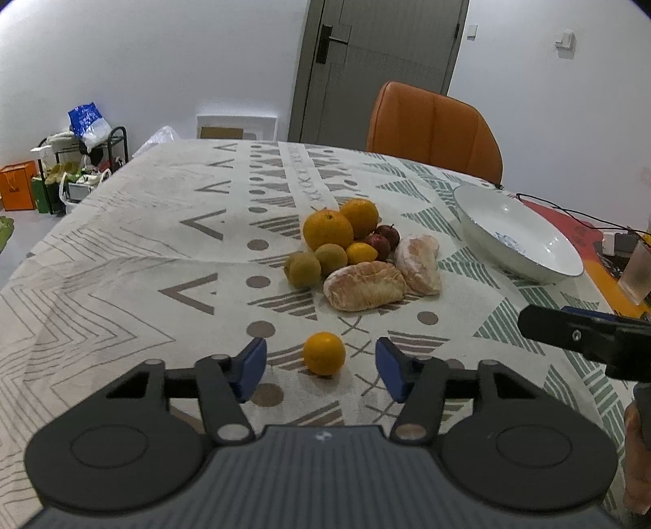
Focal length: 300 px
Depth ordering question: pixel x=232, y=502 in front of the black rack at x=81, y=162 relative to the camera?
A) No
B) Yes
B
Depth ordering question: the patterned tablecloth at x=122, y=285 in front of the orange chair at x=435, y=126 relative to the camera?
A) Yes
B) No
A
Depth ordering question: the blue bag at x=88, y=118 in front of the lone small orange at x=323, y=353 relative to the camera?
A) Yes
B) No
B
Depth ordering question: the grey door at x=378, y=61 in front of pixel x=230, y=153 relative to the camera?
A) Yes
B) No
B
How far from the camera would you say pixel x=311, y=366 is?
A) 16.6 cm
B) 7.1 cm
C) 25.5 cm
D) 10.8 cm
A
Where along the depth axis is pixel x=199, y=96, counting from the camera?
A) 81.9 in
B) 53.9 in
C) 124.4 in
B
